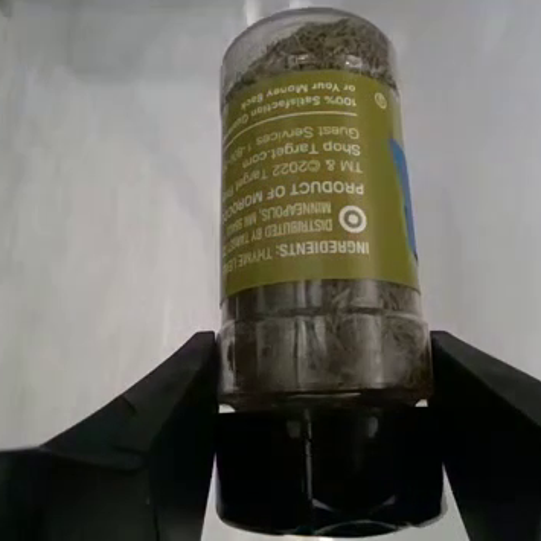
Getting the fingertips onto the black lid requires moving 0.3 cm to the left, 0.2 cm down and 3.3 cm back.
